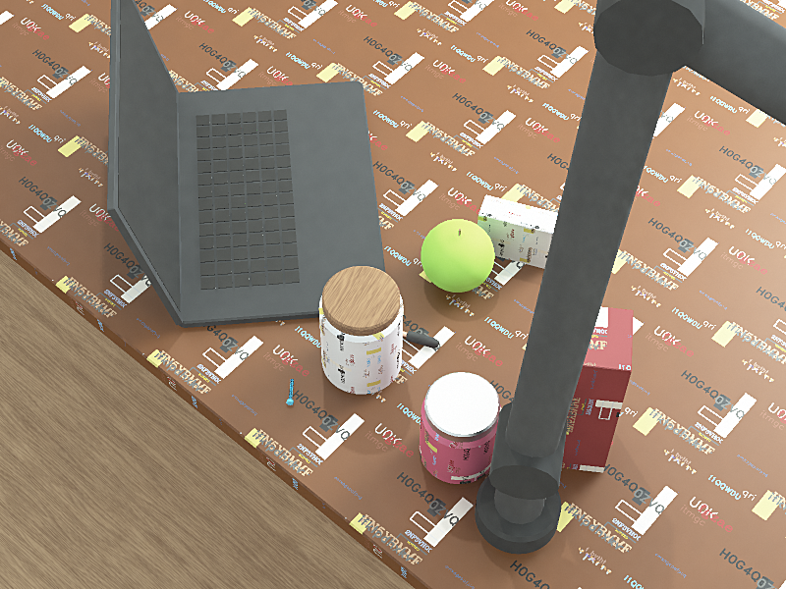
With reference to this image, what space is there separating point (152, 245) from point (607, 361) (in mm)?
506

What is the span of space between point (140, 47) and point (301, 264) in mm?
310

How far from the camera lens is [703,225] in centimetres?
168.1

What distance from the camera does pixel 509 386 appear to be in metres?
1.551

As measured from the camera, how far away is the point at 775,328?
159.8 centimetres

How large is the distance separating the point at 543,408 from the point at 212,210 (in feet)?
1.937

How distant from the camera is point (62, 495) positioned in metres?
2.344

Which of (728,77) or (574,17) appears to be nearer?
(728,77)

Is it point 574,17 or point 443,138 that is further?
point 574,17

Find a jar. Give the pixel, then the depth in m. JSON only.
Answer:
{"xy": [459, 427], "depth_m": 1.404}

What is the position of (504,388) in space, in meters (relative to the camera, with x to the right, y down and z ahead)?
(0.121, 0.102, 1.549)

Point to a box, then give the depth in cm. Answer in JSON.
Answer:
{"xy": [518, 230], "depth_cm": 160.0}

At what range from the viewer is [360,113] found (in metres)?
1.761

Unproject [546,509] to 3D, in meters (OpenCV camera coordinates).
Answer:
(0.154, 0.216, 1.427)

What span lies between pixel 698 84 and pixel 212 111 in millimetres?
614

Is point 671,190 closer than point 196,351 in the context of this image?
No

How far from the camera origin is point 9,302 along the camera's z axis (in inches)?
100.91

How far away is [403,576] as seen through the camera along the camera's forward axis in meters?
1.446

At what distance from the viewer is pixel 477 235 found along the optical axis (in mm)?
1578
